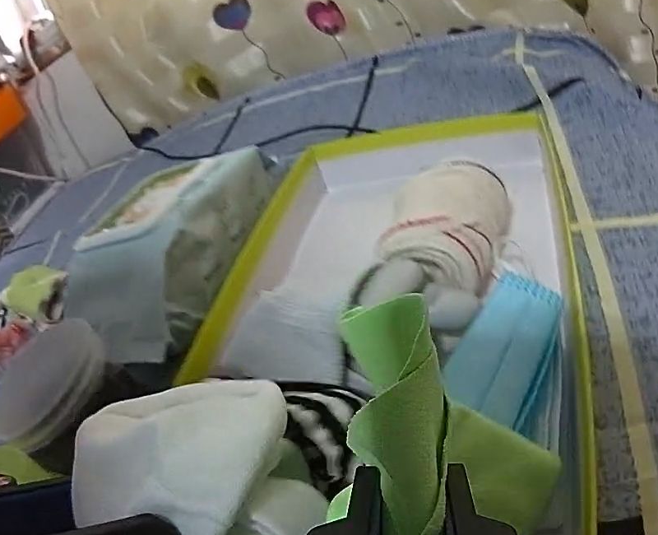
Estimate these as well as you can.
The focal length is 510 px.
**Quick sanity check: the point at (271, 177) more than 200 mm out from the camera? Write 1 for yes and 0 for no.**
1

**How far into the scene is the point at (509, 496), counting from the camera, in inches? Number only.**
4.5

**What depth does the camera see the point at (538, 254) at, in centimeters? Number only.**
22.7

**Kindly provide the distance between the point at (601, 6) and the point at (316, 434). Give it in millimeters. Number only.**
543

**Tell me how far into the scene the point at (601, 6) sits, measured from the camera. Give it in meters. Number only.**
0.445

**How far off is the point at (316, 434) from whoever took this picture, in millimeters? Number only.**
142

